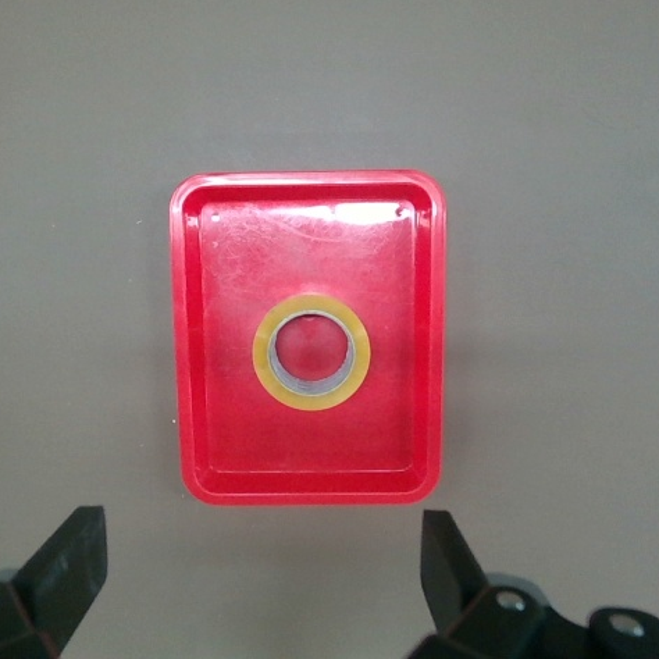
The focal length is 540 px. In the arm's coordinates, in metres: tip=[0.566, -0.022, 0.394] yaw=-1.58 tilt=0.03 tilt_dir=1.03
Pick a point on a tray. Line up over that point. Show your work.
Tray: at (218, 465)
Going straight down, the gripper lands at: (302, 347)
Offset right in the image ≈ -0.091 m
Offset up in the image ≈ -0.127 m
Image right, in the arm's axes = (cos(yaw), sin(yaw)) = (cos(-1.58), sin(-1.58)) = (-0.009, -1.000)
Image up, in the arm's axes = (-sin(yaw), cos(yaw)) = (1.000, -0.009)
Move = offset right · image right + offset up · image up = -0.091 · (-0.009, -1.000) + (-0.127) · (1.000, -0.009) = (-0.126, 0.092) m
New position = tip + move = (0.566, -0.022) + (-0.126, 0.092) = (0.440, 0.070) m
Distance to move = √((-0.126)² + 0.092²) = 0.156 m
Lined up to begin with (within 0.02 m)? 0.156 ≥ 0.02, so no
